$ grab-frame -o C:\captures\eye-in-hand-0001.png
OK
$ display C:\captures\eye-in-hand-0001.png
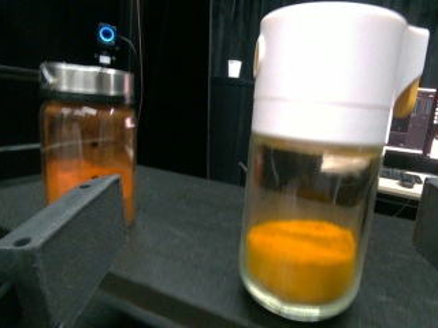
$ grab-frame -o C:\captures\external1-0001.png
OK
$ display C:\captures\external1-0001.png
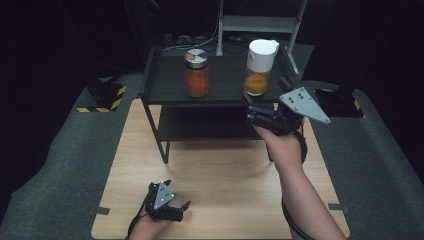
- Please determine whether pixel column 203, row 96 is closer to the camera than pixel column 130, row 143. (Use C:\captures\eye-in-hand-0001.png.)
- No.
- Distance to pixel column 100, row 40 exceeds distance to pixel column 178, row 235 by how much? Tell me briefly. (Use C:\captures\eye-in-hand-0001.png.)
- Approximately 98.4 centimetres.
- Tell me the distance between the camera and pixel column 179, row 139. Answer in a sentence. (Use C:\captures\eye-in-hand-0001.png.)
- I'd estimate 141.9 centimetres.
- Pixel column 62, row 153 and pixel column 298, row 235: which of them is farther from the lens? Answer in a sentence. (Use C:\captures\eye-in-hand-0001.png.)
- Pixel column 62, row 153 is deeper.
